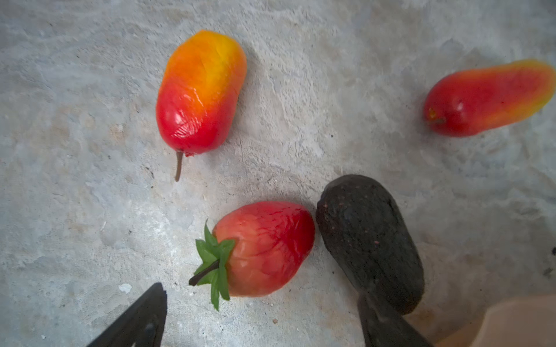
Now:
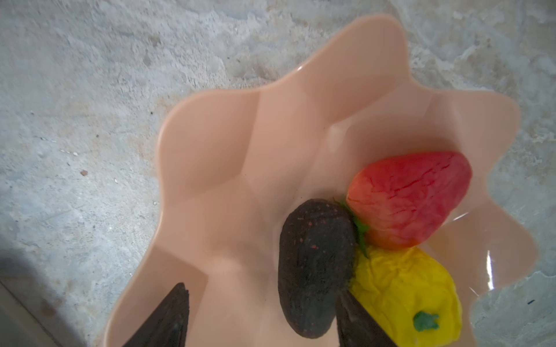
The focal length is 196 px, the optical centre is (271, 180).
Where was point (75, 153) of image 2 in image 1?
[271, 304]
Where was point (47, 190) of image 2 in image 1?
[246, 332]
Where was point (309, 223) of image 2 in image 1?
moved
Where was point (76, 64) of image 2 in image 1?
hidden
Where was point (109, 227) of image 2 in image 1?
out of view
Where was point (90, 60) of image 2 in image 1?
hidden
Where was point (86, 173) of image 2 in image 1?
[276, 321]
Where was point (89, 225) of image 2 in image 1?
out of view
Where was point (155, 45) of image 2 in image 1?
hidden
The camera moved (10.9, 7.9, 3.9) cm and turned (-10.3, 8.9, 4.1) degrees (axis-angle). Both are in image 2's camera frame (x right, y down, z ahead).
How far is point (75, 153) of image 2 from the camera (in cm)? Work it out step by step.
Match in image 1: (271, 304)
Lens distortion: small, but non-square pixels can throw off triangulation
Depth ≈ 12.8 cm
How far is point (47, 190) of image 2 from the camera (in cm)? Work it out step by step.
Match in image 1: (246, 332)
Lens distortion: small, but non-square pixels can throw off triangulation
Depth ≈ 12.8 cm
